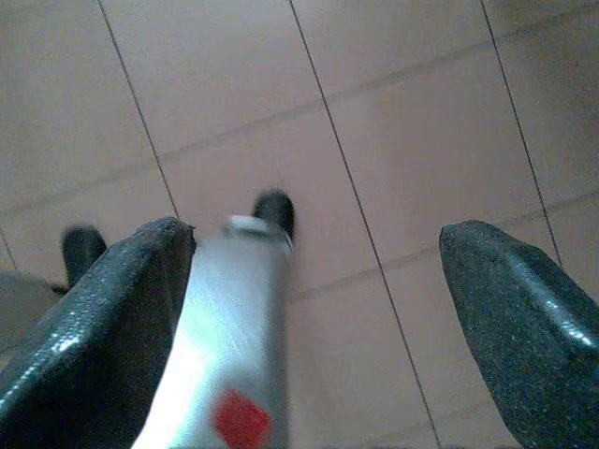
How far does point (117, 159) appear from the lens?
61.1 cm

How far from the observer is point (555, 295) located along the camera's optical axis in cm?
6.3

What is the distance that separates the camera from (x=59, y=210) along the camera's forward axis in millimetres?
613

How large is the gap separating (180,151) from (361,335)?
42.3 cm

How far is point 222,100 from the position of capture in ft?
1.98

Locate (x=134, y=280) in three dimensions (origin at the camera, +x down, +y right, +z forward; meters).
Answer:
(0.011, -0.029, 0.067)

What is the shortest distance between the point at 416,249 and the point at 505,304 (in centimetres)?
57.2

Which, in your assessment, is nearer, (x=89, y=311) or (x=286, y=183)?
(x=89, y=311)

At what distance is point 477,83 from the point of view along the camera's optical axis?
594mm

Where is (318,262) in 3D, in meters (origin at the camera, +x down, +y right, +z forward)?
(0.071, 0.033, 0.621)

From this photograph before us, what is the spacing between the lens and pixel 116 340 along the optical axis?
6.2 cm

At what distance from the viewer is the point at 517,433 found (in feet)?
0.23

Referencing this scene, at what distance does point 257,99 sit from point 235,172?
0.395 ft

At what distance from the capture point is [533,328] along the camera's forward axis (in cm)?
6.4

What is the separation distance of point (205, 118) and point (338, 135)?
0.698 feet

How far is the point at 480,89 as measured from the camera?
0.59 meters

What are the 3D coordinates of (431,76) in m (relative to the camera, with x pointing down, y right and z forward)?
(-0.222, 0.209, 0.594)

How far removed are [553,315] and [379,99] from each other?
22.91 inches

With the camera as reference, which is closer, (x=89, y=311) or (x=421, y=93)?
(x=89, y=311)

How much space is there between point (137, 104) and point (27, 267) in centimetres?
31.8

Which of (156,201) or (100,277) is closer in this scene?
(100,277)
